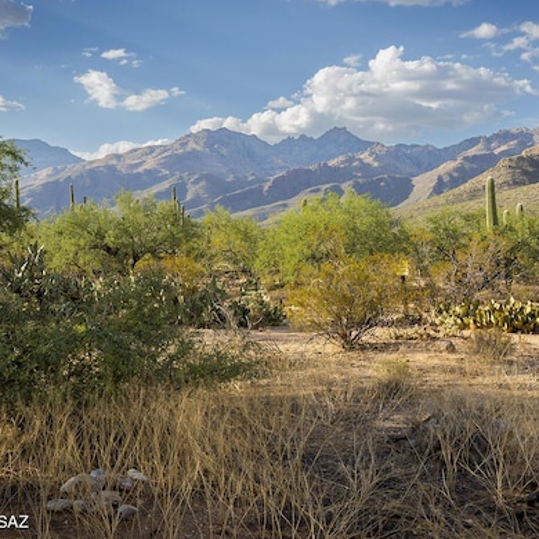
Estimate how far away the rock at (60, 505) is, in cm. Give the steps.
Opposite edges: (46, 506), (74, 504)
Physical size ~ 19.0 cm
Size in the image = sqrt((74 - 46)**2 + (506 - 504)**2) = 28 px
Focal length ~ 580 px
Depth = focal length * physical size / size in the image = 580 * 19.0 / 28 = 393.6 cm
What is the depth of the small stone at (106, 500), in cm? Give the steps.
Opposite edges: (93, 499), (121, 497)
Physical size ~ 18.8 cm
Size in the image = sqrt((121 - 93)**2 + (499 - 497)**2) = 28 px
Depth = focal length * physical size / size in the image = 580 * 18.8 / 28 = 389.4 cm
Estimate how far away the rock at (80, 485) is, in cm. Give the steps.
Opposite edges: (59, 489), (95, 481)
Physical size ~ 26.3 cm
Size in the image = sqrt((95 - 59)**2 + (489 - 481)**2) = 37 px
Depth = focal length * physical size / size in the image = 580 * 26.3 / 37 = 412.3 cm
